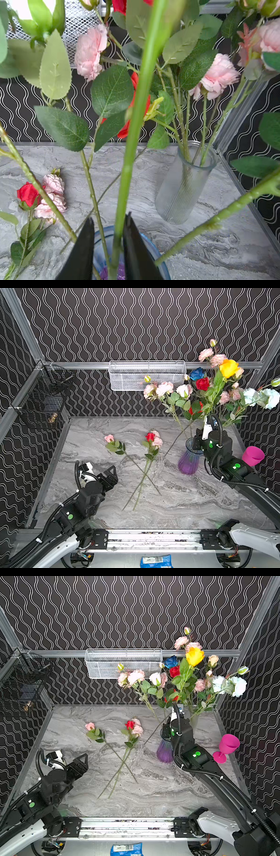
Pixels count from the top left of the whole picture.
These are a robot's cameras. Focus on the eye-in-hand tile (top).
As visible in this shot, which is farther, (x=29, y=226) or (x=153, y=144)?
(x=29, y=226)

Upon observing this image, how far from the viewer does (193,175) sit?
12.33 inches

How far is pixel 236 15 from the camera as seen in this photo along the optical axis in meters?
0.29

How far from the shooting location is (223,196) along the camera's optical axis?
50.1 centimetres

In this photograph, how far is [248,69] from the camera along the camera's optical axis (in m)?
0.23

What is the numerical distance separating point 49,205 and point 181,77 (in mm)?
215

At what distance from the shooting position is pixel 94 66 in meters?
0.21

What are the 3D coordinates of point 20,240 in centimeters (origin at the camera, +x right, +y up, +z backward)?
(-25.7, -20.3, -29.7)

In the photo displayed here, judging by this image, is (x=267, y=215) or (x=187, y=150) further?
(x=267, y=215)

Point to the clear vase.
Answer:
(183,184)

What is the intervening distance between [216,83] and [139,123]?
0.23 metres

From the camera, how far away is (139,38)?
0.17 metres

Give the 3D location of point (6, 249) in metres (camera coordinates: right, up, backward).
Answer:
(-0.305, -0.237, -0.310)

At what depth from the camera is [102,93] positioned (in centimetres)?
15.9

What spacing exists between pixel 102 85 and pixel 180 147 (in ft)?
0.62

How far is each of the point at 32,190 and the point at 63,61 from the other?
0.33 m

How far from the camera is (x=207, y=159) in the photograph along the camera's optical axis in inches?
12.83

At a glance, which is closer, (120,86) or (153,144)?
(120,86)
